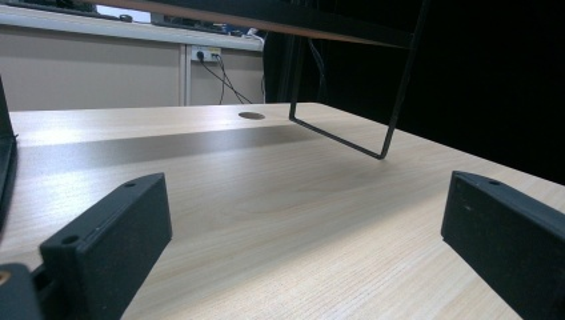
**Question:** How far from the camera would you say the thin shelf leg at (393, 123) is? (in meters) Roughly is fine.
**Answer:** That's 0.43m.

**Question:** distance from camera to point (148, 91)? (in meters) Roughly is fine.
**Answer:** I'd estimate 1.54m.

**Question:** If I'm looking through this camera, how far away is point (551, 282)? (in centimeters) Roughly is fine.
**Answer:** 7cm or so.

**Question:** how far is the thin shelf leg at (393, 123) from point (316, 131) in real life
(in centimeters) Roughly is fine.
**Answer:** Close to 19cm.

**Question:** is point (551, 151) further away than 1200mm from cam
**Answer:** no

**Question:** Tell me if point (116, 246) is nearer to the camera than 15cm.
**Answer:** yes

